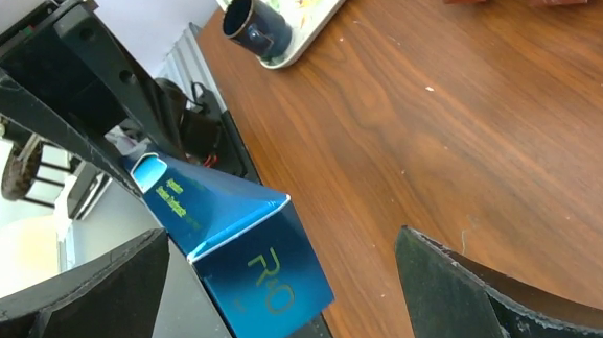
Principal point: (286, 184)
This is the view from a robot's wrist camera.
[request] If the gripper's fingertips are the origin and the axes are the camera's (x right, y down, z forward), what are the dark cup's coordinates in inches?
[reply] -1.7, -8.6, 14.3
